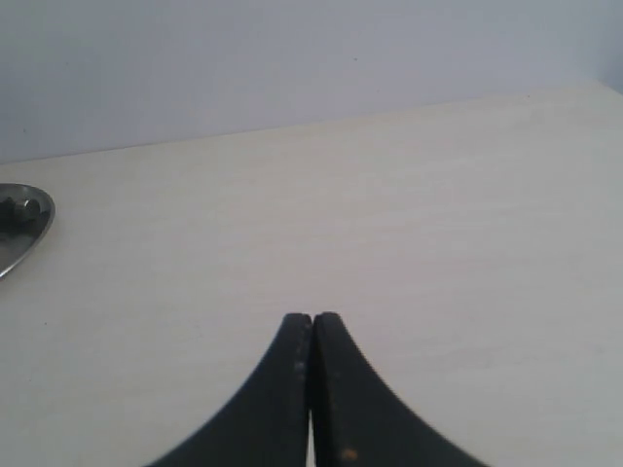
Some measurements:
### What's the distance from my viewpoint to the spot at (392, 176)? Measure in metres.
approx. 0.551 m

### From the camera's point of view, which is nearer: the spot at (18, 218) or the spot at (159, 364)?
the spot at (159, 364)

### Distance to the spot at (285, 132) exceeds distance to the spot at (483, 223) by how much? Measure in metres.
approx. 0.223 m

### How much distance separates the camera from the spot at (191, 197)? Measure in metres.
approx. 0.560 m

